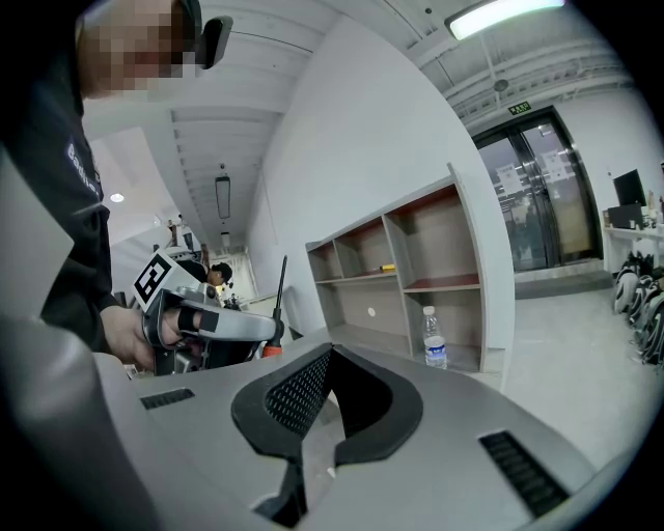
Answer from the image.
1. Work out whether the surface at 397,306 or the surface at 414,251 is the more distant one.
The surface at 397,306.
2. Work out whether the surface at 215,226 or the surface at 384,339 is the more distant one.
The surface at 215,226.
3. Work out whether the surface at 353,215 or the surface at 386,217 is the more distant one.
The surface at 353,215.
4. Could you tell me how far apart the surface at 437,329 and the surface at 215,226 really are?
About 443.4 cm.
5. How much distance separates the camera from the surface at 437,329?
About 38.0 cm.
